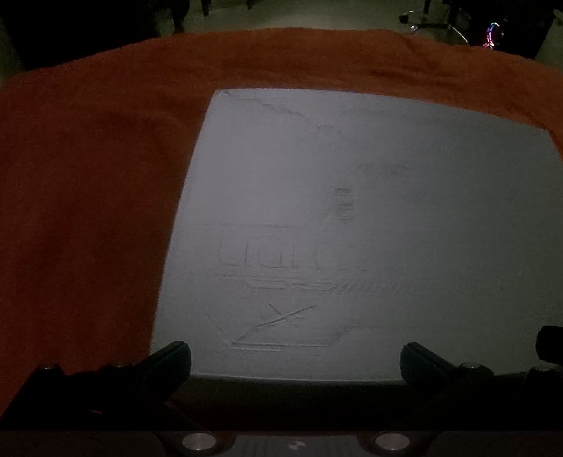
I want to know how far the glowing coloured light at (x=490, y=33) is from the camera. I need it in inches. 39.3 in
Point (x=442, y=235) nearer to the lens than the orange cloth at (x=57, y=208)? yes
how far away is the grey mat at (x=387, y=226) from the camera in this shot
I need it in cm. 20.0 cm
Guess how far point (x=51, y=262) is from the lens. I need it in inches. 14.7 in
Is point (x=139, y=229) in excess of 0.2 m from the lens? yes
